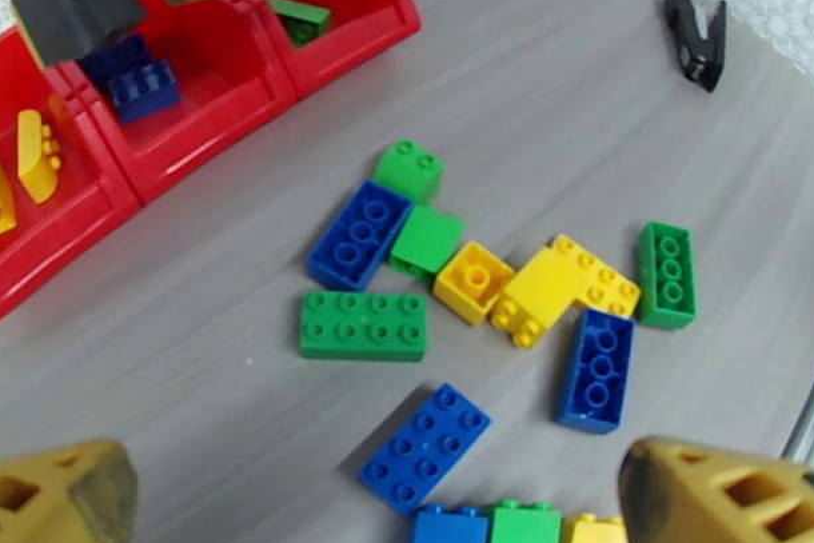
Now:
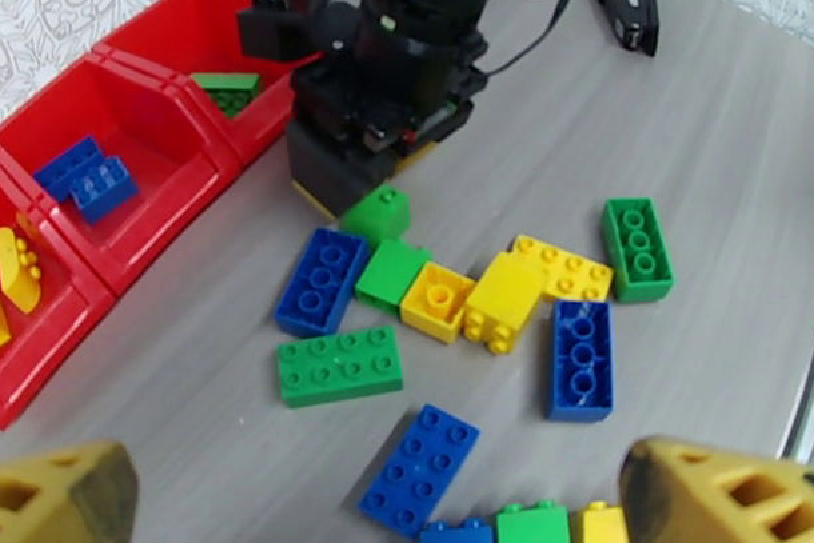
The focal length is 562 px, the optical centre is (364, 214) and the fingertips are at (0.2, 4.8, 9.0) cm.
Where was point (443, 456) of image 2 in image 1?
[453, 440]
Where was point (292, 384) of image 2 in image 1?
[314, 335]
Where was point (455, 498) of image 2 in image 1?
[452, 483]
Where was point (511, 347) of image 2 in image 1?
[534, 344]
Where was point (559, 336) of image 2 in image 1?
[583, 344]
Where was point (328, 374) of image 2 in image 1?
[353, 333]
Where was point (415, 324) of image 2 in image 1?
[446, 300]
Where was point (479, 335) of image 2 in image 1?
[506, 325]
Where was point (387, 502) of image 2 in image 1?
[389, 474]
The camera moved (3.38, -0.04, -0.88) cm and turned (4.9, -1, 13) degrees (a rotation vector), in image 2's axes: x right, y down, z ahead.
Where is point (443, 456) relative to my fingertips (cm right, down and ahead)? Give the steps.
In image 1: (453, 440)
Lens distortion: small
Corrected for the turn = (453, 440) rotated by (-4.9, 1, -13) degrees = (523, 470)
Shift in x = 523 - 443 = 80 px
Pixels from centre = 523 - 364 = 159 px
Depth = (focal length * move right - pixels from centre * move ahead) / shift = (562 * 3.38 - 159 * (-0.88)) / 80 = (1899.56 - (-139.92)) / 80 = 2039.48 / 80 = 25.5 cm
Right of the camera ≈ 3.9 cm
Down from the camera ≈ 12.0 cm
Offset = (right, down, depth) - fingertips = (3.9, 12.0, 25.5) - (0.2, 4.8, 9.0) = (3.7, 7.2, 16.5) cm
Would closing now pinch that exact spot? no
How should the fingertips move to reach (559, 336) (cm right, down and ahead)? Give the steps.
In image 1: (583, 344)
Lens distortion: too large to triangulate
Depth ≈ 28.6 cm
Right of the camera ≈ 10.6 cm
Down from the camera ≈ 6.7 cm
Offset = (right, down, depth) - fingertips = (10.6, 6.7, 28.6) - (0.2, 4.8, 9.0) = (10.4, 1.9, 19.6) cm
Would closing now pinch that exact spot? no
